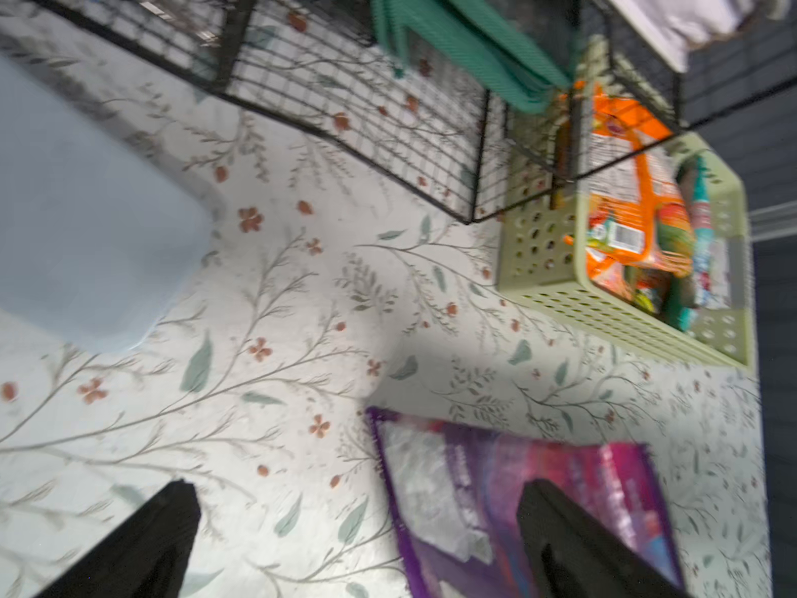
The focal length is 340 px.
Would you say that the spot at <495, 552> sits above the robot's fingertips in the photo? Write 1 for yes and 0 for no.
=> 0
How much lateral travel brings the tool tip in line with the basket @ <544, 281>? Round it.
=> 0.15 m to the right
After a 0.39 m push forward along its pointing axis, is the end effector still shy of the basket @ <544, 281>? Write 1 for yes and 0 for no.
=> 0
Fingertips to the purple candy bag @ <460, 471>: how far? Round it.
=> ~0.10 m
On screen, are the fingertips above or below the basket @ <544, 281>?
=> below
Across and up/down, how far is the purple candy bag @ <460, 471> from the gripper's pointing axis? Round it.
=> 0.06 m to the right, 0.06 m down
